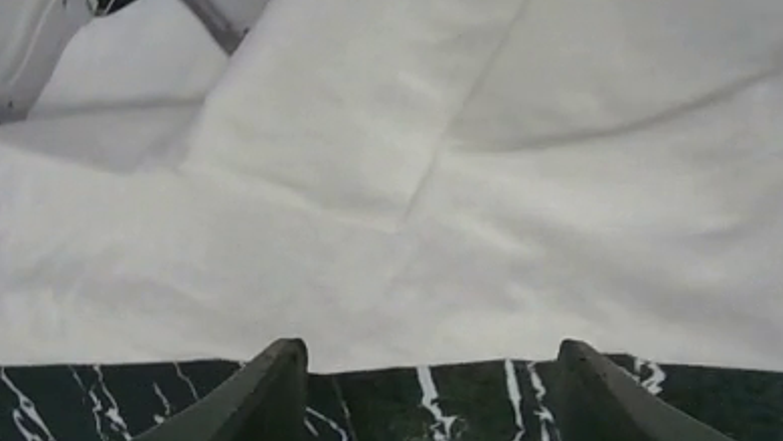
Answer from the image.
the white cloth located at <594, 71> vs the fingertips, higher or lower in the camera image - Higher.
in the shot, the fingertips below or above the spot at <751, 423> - Above.
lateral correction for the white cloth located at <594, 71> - Right.
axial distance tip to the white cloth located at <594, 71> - 10.2 centimeters.
